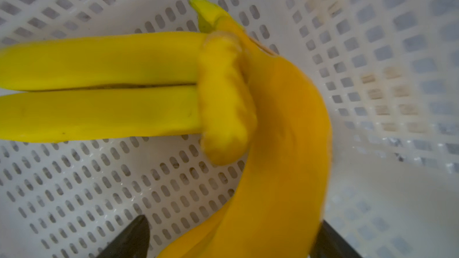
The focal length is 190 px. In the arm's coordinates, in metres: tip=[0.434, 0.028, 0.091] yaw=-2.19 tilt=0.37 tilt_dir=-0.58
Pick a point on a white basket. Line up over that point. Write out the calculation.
White basket: pixel (386, 17)
Where the gripper would land: (231, 170)
Gap right in the image: about 0.068 m
Gap up in the image: about 0.092 m
Image right, in the arm's axes = (cos(yaw), sin(yaw)) = (cos(-2.19), sin(-2.19)) = (-0.580, -0.814)
Image up, in the arm's axes = (-sin(yaw), cos(yaw)) = (0.814, -0.580)
Move = gap right * image right + gap up * image up = 0.068 * (-0.580, -0.814) + 0.092 * (0.814, -0.580) = (0.035, -0.109) m
Goal = tip + move = (0.434, 0.028) + (0.035, -0.109) = (0.469, -0.081) m
Distance to move = sqrt(0.035^2 + (-0.109)^2) = 0.114 m
Already lined up (within 0.02 m)? 0.114 >= 0.02, so no
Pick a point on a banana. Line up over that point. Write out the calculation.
Banana: pixel (145, 59)
Where the gripper would land: (231, 170)
Gap right in the image: about -0.046 m
Gap up in the image: about 0.077 m
Image right, in the arm's axes = (cos(yaw), sin(yaw)) = (cos(-2.19), sin(-2.19)) = (-0.580, -0.814)
Image up, in the arm's axes = (-sin(yaw), cos(yaw)) = (0.814, -0.580)
Move = gap right * image right + gap up * image up = -0.046 * (-0.580, -0.814) + 0.077 * (0.814, -0.580) = (0.089, -0.007) m
Goal = tip + move = (0.434, 0.028) + (0.089, -0.007) = (0.523, 0.021) m
Distance to move = sqrt(0.089^2 + (-0.007)^2) = 0.089 m
Already lined up (within 0.02 m)? 0.089 >= 0.02, so no
